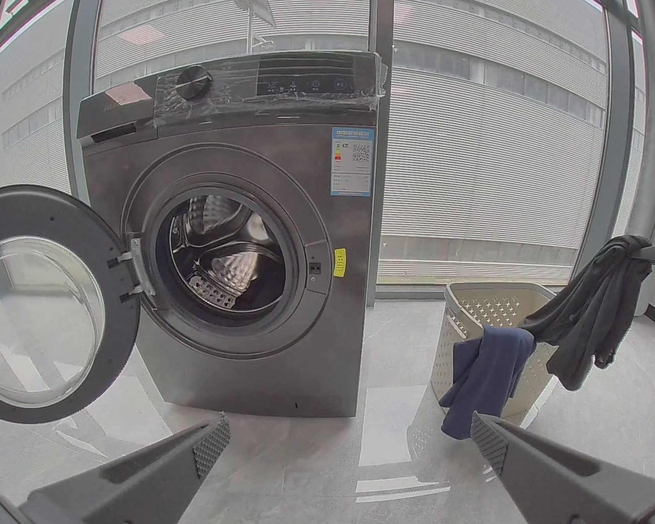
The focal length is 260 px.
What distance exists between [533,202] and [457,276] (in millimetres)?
613

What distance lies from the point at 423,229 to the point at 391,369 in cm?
73.2

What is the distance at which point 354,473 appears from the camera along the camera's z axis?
1.652 feet

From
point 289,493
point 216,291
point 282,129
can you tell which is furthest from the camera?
point 216,291

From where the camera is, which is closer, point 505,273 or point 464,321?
point 464,321

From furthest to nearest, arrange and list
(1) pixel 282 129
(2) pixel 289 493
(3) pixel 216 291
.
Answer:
(3) pixel 216 291 → (2) pixel 289 493 → (1) pixel 282 129

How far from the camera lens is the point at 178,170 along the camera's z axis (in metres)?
0.43

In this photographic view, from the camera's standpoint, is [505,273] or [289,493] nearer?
[289,493]

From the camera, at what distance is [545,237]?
1256 millimetres

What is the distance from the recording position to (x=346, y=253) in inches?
18.45

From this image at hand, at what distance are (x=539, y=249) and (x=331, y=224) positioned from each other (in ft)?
4.99

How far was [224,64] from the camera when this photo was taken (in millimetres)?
358

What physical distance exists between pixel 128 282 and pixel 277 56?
49.9cm

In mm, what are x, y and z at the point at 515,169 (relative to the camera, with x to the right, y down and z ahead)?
(960, -505, 1120)

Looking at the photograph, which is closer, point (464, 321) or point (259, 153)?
point (259, 153)

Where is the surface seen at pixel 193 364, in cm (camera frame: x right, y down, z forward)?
(-34.4, 25.2, 58.8)

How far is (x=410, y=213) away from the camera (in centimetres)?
122.7

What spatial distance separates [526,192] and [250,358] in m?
1.52

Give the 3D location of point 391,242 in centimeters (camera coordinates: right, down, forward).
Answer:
(32.2, -10.3, 128.4)

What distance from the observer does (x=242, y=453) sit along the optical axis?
1.815ft

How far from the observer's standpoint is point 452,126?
3.478 feet

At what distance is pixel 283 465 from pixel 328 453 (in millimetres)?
119

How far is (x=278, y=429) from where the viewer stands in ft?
2.06
